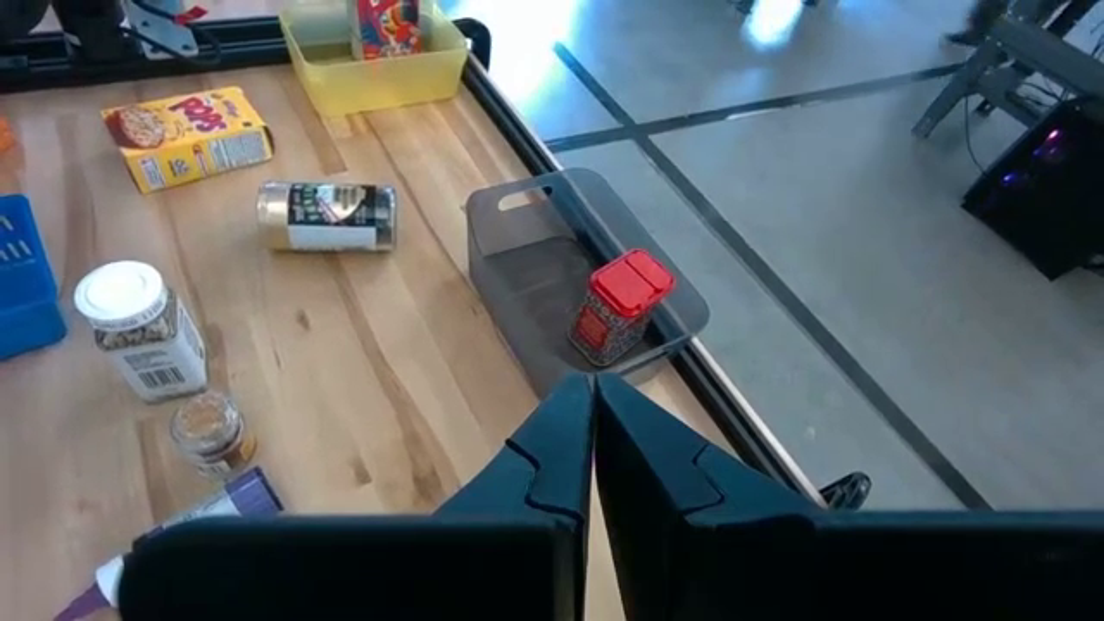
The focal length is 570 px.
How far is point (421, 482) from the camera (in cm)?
40.7
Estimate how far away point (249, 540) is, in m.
0.035
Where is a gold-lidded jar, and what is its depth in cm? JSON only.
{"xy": [213, 439], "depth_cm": 34.6}
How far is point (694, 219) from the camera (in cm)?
196.0
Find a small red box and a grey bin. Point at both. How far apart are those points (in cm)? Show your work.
Small red box: pixel (630, 287), depth ≈ 44.2 cm
Grey bin: pixel (542, 242), depth ≈ 57.4 cm
Difference in the image plane ≈ 8.7 cm
Depth difference = 57.4 − 44.2 = 13.2 cm
Straight-line distance = √(difference in the image plane² + depth difference²) = √(8.7² + 13.2²) = 15.8 cm
